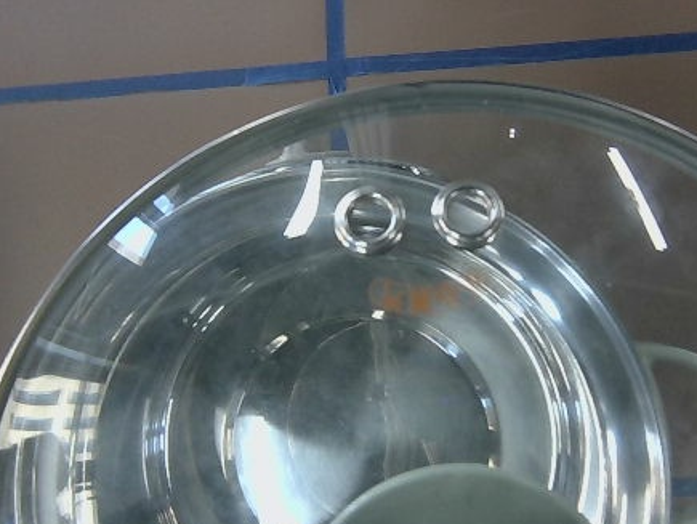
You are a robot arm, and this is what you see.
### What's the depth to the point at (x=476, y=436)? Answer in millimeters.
263 millimeters.

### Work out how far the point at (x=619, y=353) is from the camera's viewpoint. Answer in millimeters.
216 millimeters.

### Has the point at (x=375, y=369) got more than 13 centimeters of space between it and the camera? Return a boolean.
True

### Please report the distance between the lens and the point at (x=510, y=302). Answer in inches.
9.3 inches.

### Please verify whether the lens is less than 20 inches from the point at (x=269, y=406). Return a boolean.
True

